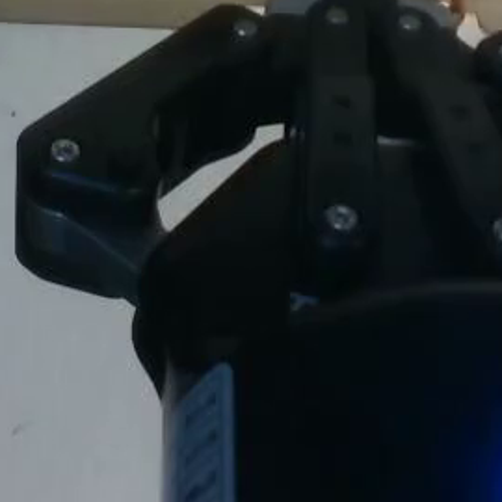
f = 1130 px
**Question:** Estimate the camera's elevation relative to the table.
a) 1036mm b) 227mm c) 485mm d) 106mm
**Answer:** c

